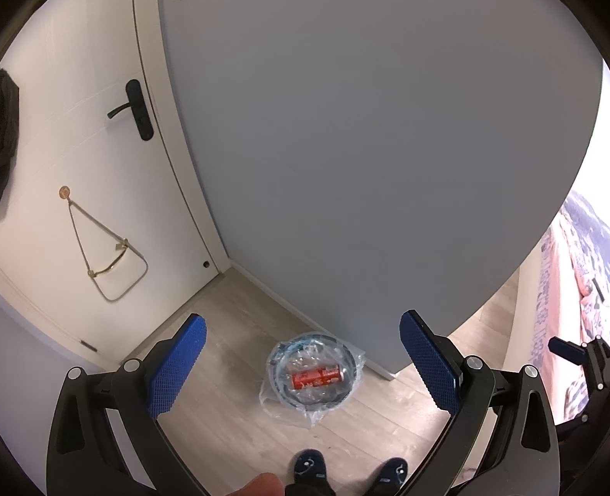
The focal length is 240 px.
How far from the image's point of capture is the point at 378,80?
0.239m

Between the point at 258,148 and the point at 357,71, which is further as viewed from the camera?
the point at 258,148

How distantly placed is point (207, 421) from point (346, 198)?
3.119 feet

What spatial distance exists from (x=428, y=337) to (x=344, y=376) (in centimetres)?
58.9

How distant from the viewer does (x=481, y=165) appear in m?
0.220

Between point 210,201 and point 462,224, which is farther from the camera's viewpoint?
point 210,201

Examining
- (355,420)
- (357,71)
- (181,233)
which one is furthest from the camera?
(181,233)

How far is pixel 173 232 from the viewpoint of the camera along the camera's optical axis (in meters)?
0.834

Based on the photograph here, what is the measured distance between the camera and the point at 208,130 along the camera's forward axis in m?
0.567

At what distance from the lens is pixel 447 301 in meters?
0.395

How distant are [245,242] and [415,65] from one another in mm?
810

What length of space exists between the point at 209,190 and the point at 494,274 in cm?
88.6

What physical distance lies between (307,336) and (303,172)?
46.3cm

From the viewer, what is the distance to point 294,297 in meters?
0.920

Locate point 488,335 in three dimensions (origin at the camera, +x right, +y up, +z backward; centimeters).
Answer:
(93.1, -43.8, -87.5)

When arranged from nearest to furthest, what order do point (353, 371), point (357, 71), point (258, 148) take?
point (357, 71)
point (258, 148)
point (353, 371)

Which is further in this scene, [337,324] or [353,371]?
[337,324]

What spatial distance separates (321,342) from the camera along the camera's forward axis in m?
0.660

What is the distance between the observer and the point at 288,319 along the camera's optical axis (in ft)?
3.365

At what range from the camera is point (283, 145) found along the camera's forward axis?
0.435 m

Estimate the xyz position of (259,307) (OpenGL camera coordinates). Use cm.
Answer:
(-21.0, -27.9, -107.0)

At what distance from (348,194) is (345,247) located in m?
0.139

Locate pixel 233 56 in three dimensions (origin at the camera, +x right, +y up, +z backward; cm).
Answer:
(-14.0, 37.7, -33.9)
